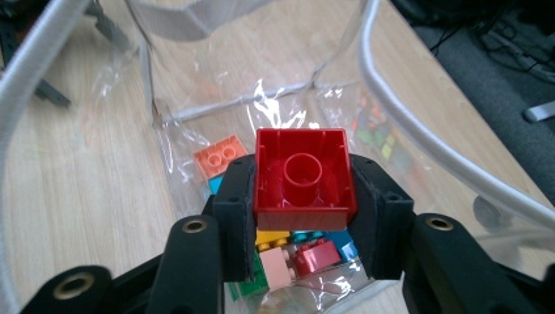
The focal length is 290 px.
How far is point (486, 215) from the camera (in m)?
0.33
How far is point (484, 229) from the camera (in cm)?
32.0
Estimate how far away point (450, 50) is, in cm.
148.0
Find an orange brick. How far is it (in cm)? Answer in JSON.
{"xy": [219, 157], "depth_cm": 27.8}
